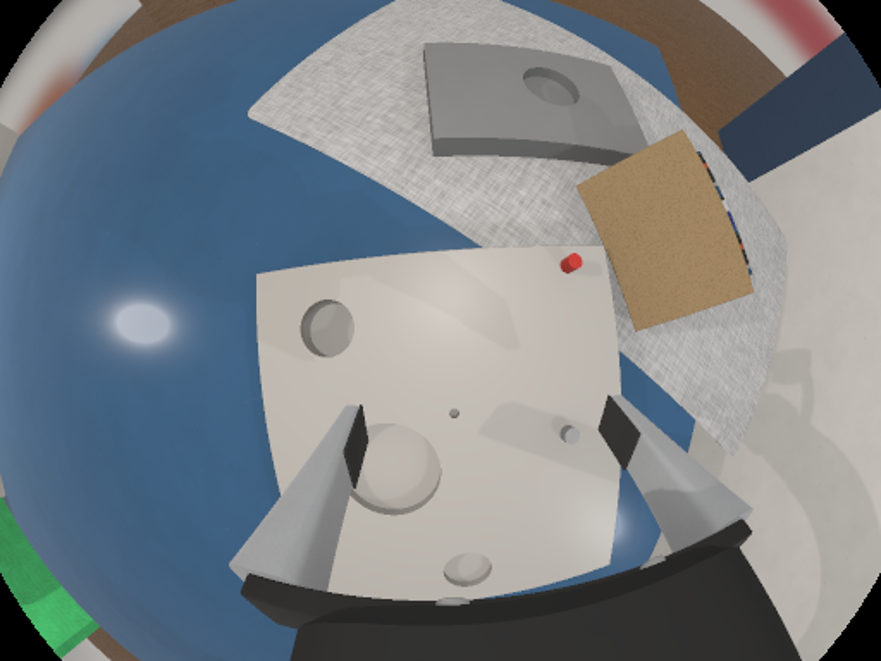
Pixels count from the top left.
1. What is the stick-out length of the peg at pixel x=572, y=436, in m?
0.006 meters
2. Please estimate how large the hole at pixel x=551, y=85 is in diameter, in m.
0.043 meters
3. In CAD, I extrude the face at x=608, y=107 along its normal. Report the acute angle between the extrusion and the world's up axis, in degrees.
0°
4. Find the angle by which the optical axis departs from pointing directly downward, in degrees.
4°
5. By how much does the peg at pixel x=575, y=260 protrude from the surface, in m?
0.010 meters
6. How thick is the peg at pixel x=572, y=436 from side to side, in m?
0.009 meters
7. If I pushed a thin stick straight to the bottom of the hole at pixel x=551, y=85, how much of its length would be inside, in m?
0.010 meters
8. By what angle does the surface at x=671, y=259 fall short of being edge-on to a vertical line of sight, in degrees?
39°
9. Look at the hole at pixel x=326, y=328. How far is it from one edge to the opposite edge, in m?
0.028 meters
